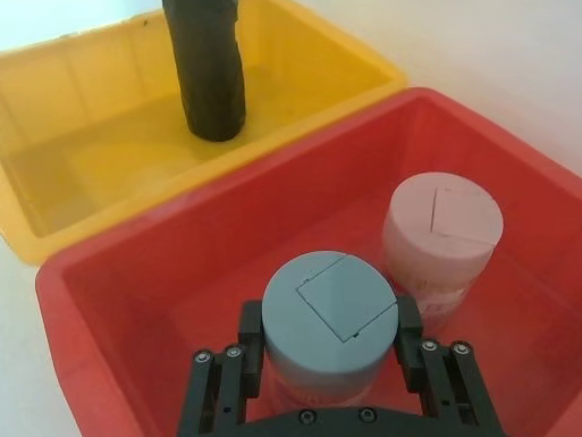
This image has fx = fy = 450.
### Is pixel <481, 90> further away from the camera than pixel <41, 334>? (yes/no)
yes

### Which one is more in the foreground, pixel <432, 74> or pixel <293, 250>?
pixel <293, 250>

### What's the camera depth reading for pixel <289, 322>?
161 millimeters

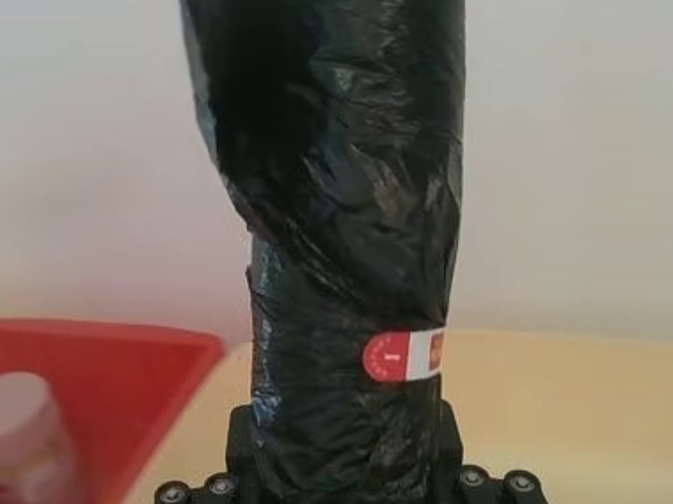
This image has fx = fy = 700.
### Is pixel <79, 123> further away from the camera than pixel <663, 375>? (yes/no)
yes

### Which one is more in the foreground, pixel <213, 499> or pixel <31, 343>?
pixel <213, 499>

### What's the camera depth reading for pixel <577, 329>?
429 millimeters

